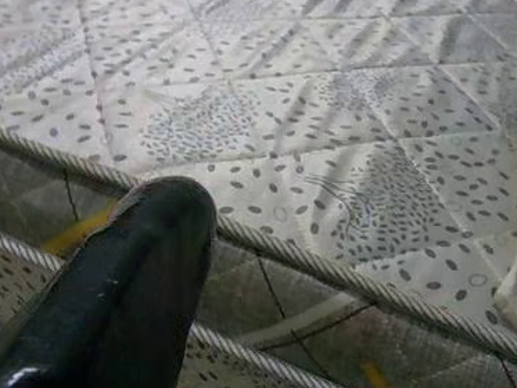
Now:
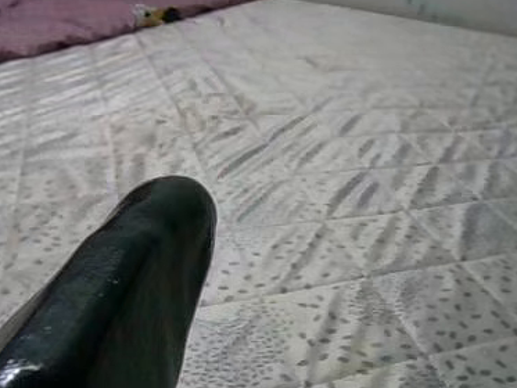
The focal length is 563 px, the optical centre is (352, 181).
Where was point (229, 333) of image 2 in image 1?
[193, 108]
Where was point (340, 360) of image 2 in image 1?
[307, 137]
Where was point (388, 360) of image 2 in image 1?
[356, 140]
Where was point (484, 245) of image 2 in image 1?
[464, 53]
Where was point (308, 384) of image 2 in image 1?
[273, 155]
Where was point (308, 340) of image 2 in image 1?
[275, 118]
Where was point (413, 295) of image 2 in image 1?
[387, 89]
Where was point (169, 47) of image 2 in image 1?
out of view
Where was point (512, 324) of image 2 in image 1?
[485, 121]
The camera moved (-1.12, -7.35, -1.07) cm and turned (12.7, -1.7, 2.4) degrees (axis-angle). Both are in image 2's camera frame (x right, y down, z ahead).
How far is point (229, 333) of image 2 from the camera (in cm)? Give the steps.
Match in image 1: (193, 108)
Lens distortion: small
Without the rotation = (193, 108) rotated by (-12.7, 1.7, -2.4) degrees = (211, 240)
Shift in y = 240 − 333 = -93 px
Pixels from centre = 240 − 181 = 59 px
Depth = (focal length × move down − pixels from centre × move ahead) ÷ shift = (563 × (-7.35) − 59 × (-1.07)) ÷ (-93) = (-4138.05 − (-63.13)) ÷ (-93) = -4074.92 ÷ (-93) = 43.8 cm
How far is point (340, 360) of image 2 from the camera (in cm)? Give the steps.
Match in image 1: (307, 137)
Lens distortion: small
Without the rotation = (307, 137) rotated by (-12.7, 1.7, -2.4) degrees = (324, 264)
Shift in y = 264 − 360 = -96 px
Pixels from centre = 264 − 181 = 83 px
Depth = (focal length × move down − pixels from centre × move ahead) ÷ shift = (563 × (-7.35) − 83 × (-1.07)) ÷ (-96) = (-4138.05 − (-88.81)) ÷ (-96) = -4049.24 ÷ (-96) = 42.2 cm
